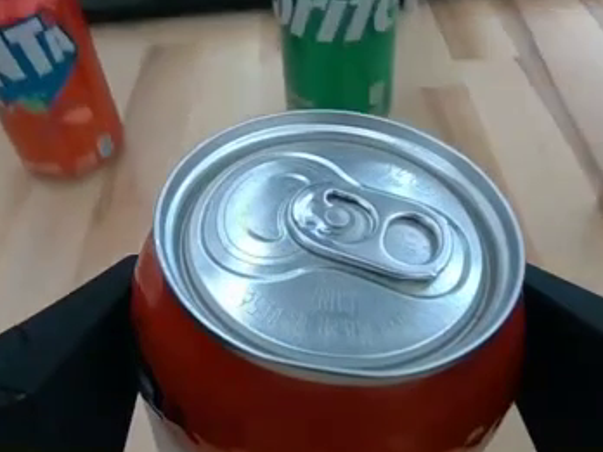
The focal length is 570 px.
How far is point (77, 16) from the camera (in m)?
0.298
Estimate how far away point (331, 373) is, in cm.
6.9
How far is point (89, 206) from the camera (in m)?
0.325
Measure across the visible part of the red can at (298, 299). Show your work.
Real size ≈ 5.6 cm
Edges: (132, 299), (518, 299)
Size in the image = 518 - 132 = 386 px
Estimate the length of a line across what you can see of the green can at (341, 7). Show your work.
Real size ≈ 6.4 cm
Edges: (274, 7), (397, 7)
Size in the image = 397 - 274 = 123 px
